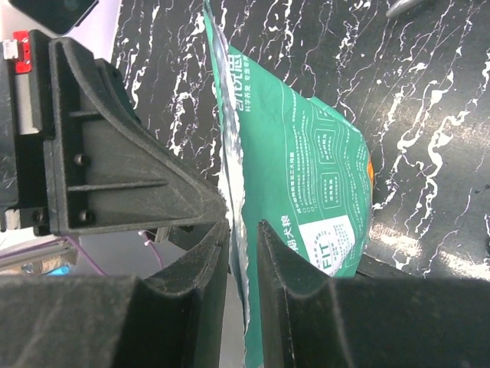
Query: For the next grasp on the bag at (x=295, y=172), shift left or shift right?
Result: right
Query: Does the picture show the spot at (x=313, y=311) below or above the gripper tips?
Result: below
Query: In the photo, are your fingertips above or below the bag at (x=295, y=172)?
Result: below
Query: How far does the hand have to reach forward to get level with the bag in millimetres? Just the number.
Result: 69
